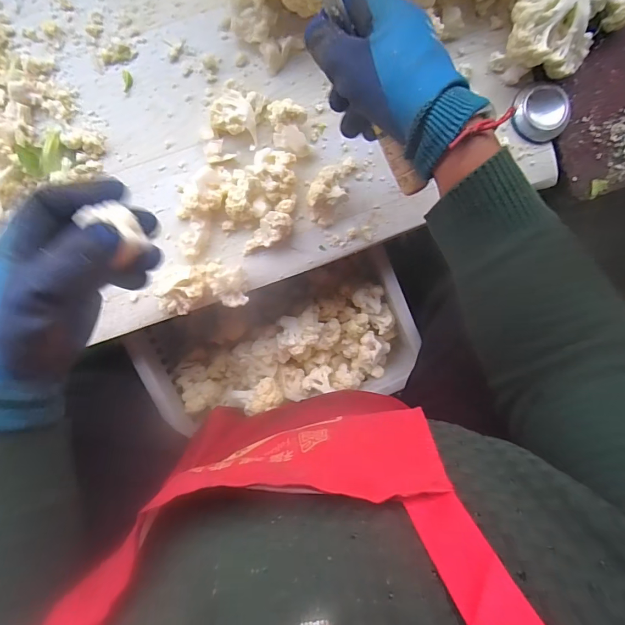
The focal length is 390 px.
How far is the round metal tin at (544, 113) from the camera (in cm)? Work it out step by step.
Edges: (541, 83), (541, 144)
Real span ≈ 6.7 cm
Span in the image = 144 − 83 = 61 px
Distance from the camera = focal length × real span / span in the image = 390 × 6.7 / 61 = 42.8 cm
